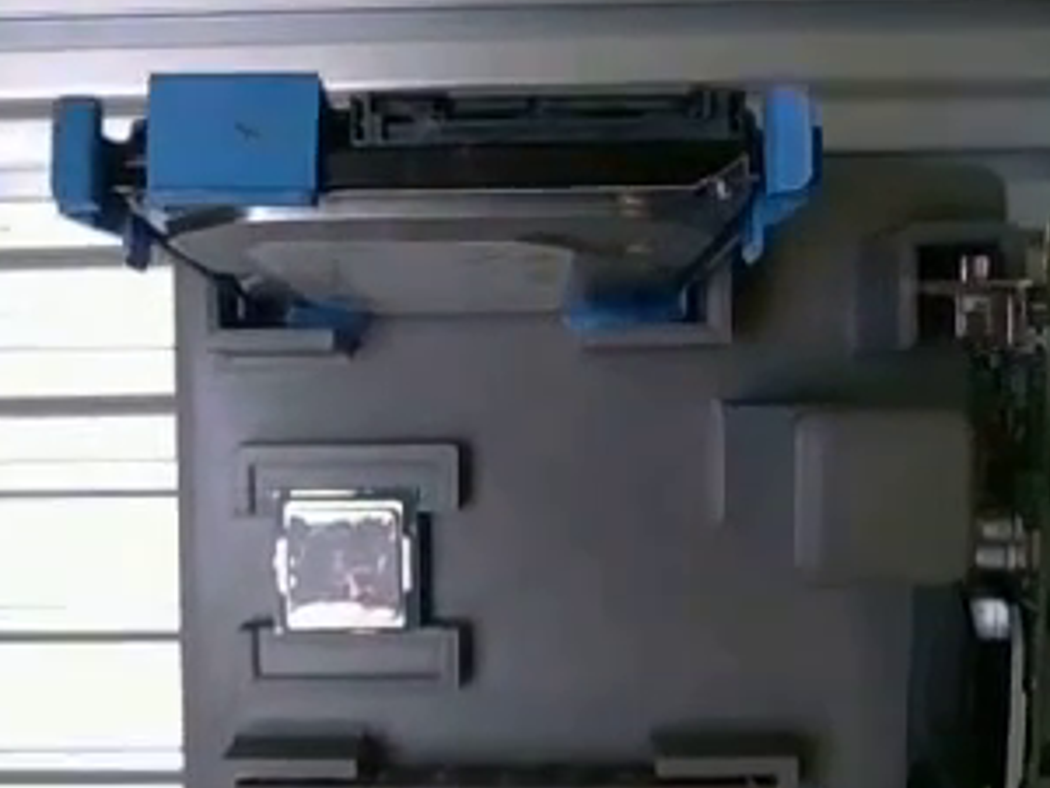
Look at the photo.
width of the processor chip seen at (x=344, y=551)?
Approximately 3.6 centimeters.
